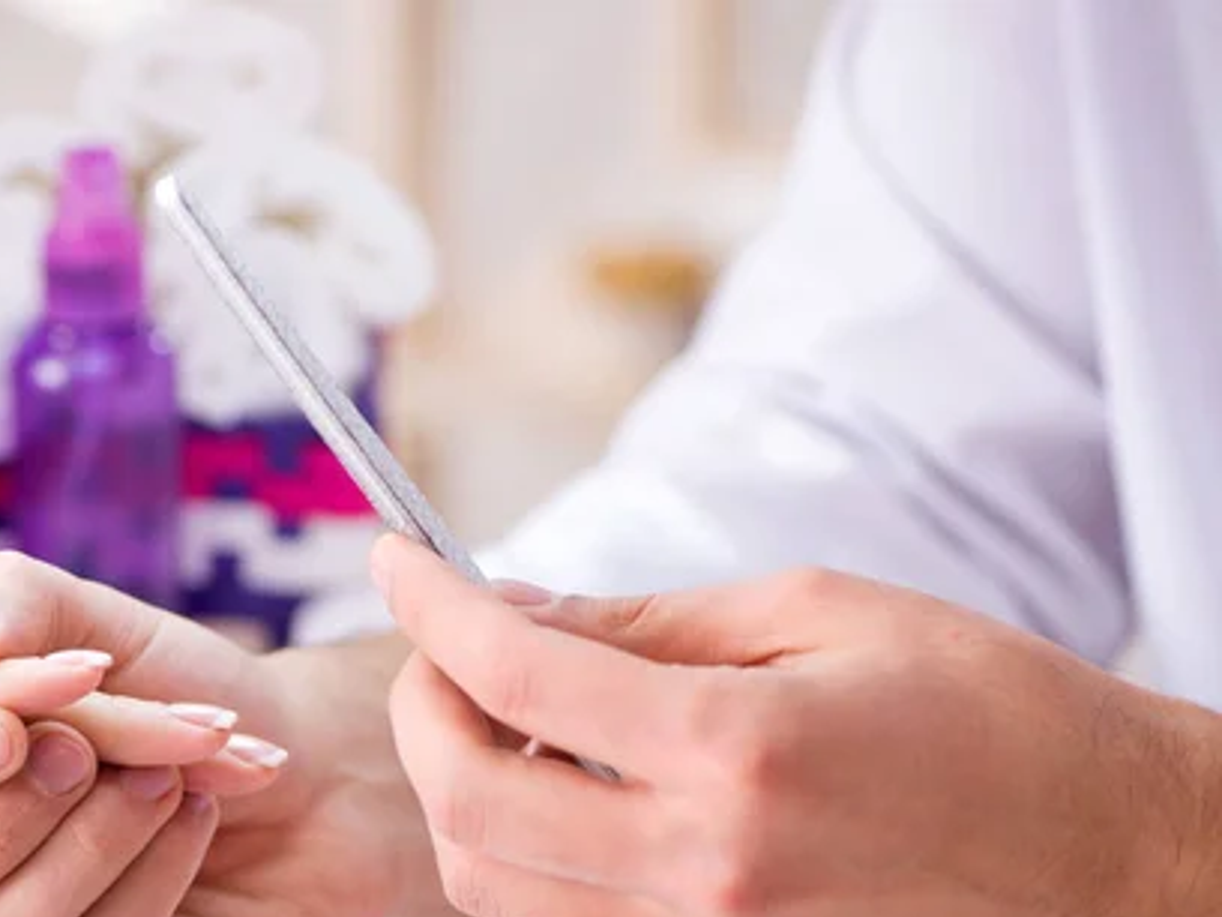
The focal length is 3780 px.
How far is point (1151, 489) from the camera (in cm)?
104.0
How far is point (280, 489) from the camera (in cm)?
119.1
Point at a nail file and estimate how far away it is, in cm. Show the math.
Location: (318, 397)
Edges: (157, 181), (612, 780)
Size in the image = √((612 − 157)² + (780 − 181)²) = 752 px
Physical size ≈ 15.6 cm
Depth = focal length × physical size ÷ size in the image = 3780 × 15.6 ÷ 752 = 78.4 cm
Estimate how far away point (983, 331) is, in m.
1.084
